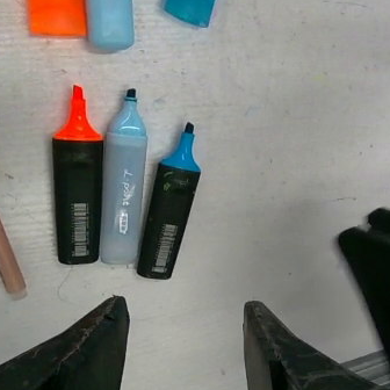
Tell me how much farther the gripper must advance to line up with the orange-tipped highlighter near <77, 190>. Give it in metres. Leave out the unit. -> 0.107
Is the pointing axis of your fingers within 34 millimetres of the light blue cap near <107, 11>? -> no
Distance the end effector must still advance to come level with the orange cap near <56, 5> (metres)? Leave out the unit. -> 0.154
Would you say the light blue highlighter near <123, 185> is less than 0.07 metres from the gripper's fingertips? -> no
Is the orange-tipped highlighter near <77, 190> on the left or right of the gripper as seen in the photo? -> left
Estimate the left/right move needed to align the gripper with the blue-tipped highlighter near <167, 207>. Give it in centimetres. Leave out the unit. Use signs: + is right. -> -1.5
